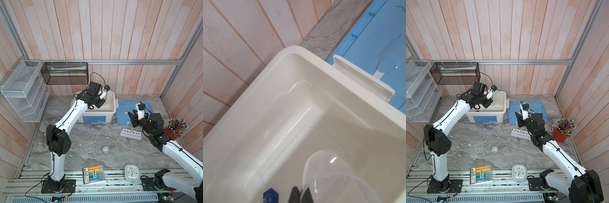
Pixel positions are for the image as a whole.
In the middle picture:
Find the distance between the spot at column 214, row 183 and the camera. 26.0 cm or so.
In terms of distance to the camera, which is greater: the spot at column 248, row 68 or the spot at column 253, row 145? The spot at column 248, row 68 is further.
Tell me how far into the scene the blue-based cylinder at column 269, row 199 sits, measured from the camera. It's roughly 30.6 cm from the lens.
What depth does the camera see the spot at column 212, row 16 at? The spot at column 212, row 16 sits about 26.7 cm away.
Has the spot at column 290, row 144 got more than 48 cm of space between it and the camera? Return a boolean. False
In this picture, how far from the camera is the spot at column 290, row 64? That's 23.4 cm.
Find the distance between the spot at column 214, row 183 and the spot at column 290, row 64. About 26.2 cm apart.
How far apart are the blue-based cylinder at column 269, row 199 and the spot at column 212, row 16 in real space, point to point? ~37.6 cm
